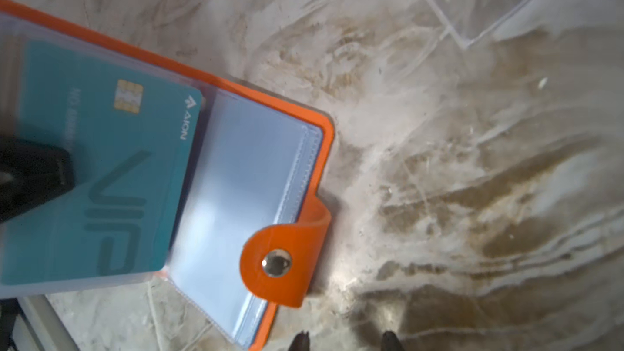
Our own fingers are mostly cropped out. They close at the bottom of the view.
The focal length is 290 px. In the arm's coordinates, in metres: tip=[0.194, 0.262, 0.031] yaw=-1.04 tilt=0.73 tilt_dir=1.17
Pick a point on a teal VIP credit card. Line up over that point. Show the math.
Teal VIP credit card: at (115, 175)
Spot straight below the gripper: (364, 331)
Error right in the image ≈ -0.095 m
Error up in the image ≈ 0.056 m
Image right, in the arm's axes = (cos(yaw), sin(yaw)) = (cos(-1.04), sin(-1.04)) = (0.506, -0.862)
Image up, in the arm's axes = (-sin(yaw), cos(yaw)) = (0.862, 0.506)
Move = error right · image right + error up · image up = -0.095 · (0.506, -0.862) + 0.056 · (0.862, 0.506) = (0.000, 0.110) m
Goal = tip + move = (0.194, 0.262) + (0.000, 0.110) = (0.194, 0.372) m
Length of the move = √(0.000² + 0.110²) = 0.110 m
Lined up already (within 0.02 m)? 0.110 ≥ 0.02, so no
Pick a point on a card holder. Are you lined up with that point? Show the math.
Card holder: at (249, 175)
Spot straight below the gripper: (364, 331)
Error right in the image ≈ -0.051 m
Error up in the image ≈ 0.057 m
Image right, in the arm's axes = (cos(yaw), sin(yaw)) = (cos(-1.04), sin(-1.04)) = (0.506, -0.862)
Image up, in the arm's axes = (-sin(yaw), cos(yaw)) = (0.862, 0.506)
Move = error right · image right + error up · image up = -0.051 · (0.506, -0.862) + 0.057 · (0.862, 0.506) = (0.023, 0.073) m
Goal = tip + move = (0.194, 0.262) + (0.023, 0.073) = (0.217, 0.335) m
Length of the move = √(0.023² + 0.073²) = 0.077 m
Lined up (within 0.02 m)? 0.077 ≥ 0.02, so no
